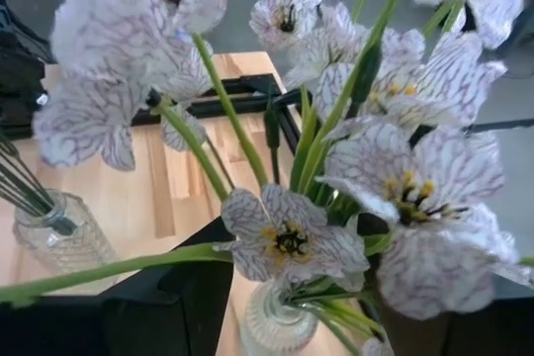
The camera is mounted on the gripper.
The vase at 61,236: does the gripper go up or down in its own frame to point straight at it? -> Move down.
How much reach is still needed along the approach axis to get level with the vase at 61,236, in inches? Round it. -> It's 5 inches.
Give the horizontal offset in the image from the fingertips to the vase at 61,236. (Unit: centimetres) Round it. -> Roughly 18 centimetres left for the vase at 61,236.
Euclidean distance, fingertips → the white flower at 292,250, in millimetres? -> About 24 millimetres from the white flower at 292,250.
